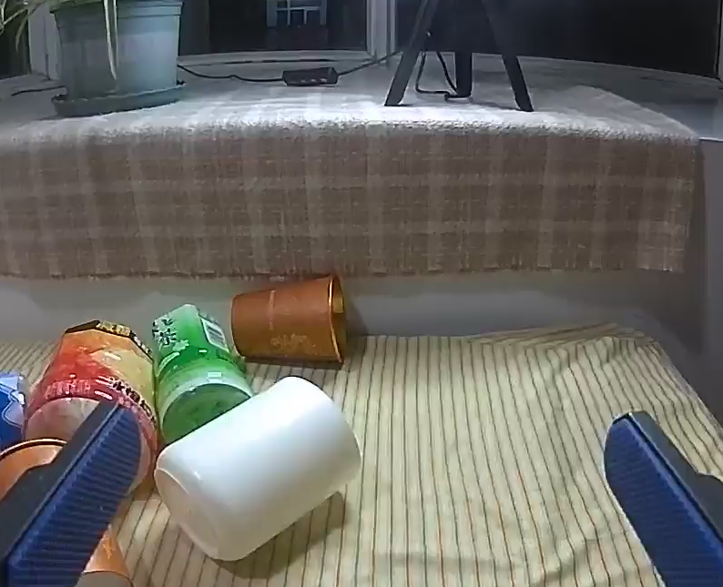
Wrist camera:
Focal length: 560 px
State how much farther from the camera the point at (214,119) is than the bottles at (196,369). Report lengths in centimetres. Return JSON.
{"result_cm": 9.0}
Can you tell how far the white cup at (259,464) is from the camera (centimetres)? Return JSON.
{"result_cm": 27.7}
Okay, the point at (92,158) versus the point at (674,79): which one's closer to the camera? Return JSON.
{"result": "point at (92,158)"}
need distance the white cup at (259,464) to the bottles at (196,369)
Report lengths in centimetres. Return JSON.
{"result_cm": 9.6}
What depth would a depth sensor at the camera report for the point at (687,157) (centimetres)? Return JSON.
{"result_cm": 43.6}
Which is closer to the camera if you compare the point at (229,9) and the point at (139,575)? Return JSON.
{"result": "point at (139,575)"}
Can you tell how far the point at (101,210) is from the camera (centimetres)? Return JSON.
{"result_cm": 44.3}
